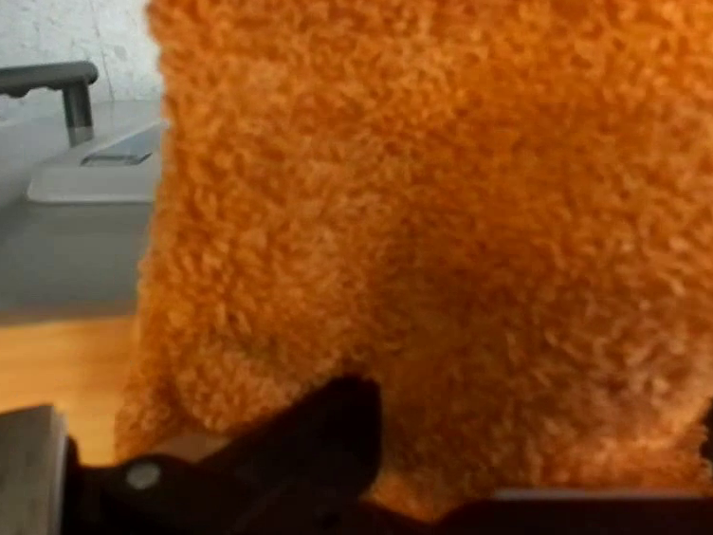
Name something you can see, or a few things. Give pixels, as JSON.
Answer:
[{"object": "orange towel", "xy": [555, 130]}]

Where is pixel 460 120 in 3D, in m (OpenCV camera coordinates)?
(0.016, -0.023, 0.108)

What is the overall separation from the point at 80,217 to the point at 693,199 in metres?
0.17

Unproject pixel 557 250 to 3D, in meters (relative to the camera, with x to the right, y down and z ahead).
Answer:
(0.031, -0.003, 0.104)

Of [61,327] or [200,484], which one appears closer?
[200,484]

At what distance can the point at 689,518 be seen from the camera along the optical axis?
0.08 metres

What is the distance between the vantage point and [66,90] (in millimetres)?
414

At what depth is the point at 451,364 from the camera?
11.8 cm

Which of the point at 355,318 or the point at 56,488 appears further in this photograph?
the point at 355,318

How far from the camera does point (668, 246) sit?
0.326 feet

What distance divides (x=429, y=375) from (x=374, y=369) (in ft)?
0.04

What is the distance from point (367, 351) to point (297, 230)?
2.6cm

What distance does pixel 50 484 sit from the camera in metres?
0.09

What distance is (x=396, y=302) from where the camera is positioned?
0.394 ft

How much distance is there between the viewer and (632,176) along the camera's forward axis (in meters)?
0.10

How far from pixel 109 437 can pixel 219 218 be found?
0.06 meters

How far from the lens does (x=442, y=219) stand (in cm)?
11.1
